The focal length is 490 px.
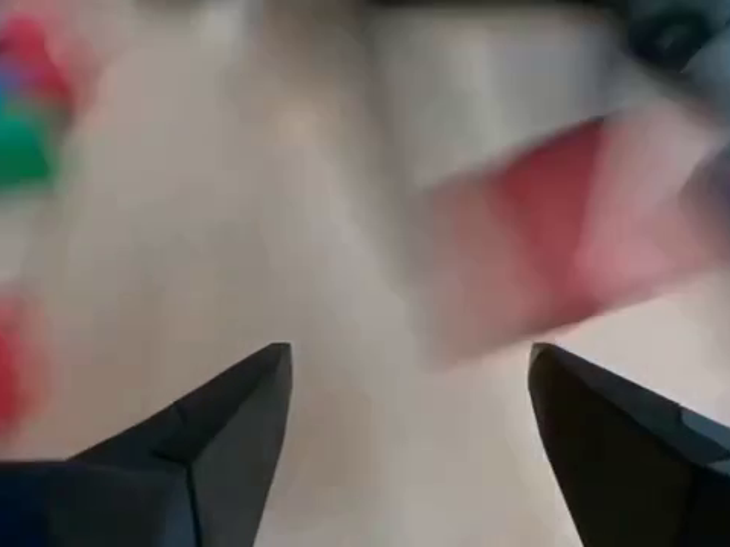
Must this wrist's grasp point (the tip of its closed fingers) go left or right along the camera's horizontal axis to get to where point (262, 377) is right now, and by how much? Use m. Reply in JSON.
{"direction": "left", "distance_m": 0.028}

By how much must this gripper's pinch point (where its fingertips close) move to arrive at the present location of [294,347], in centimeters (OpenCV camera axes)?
(-3.8, 1.0, 8.3)

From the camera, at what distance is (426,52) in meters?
0.348

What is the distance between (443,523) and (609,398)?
4.39 inches

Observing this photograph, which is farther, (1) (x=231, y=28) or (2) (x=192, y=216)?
(1) (x=231, y=28)

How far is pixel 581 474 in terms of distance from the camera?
0.278ft

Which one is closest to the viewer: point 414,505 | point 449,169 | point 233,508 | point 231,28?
point 233,508

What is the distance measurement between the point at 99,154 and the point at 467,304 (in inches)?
7.13

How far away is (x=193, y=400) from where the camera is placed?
0.076 metres

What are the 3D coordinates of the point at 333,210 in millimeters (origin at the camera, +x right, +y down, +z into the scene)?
(-15, -30, 239)

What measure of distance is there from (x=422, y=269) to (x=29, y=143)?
0.173m

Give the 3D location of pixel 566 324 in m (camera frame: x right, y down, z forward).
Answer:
(0.095, 0.024, 0.232)

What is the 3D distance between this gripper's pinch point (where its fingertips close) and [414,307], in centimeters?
10.9

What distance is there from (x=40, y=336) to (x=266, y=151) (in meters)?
0.133

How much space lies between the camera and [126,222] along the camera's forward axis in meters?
0.207

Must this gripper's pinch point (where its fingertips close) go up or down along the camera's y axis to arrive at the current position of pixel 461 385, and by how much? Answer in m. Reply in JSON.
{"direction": "down", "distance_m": 0.026}

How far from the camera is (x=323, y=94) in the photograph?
29.1 centimetres

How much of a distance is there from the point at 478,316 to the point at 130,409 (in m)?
0.144

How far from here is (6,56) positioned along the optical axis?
0.225 meters

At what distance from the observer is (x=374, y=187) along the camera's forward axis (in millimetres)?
255

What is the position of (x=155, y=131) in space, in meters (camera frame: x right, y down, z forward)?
(-0.102, -0.070, 0.242)

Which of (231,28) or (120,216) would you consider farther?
(231,28)

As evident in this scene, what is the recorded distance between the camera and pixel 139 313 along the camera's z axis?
0.185 m

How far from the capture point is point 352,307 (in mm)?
209

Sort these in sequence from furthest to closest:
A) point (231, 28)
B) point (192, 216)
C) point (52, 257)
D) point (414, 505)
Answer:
point (231, 28) → point (192, 216) → point (52, 257) → point (414, 505)

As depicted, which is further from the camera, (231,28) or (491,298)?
(231,28)

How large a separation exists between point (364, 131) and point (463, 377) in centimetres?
15.1
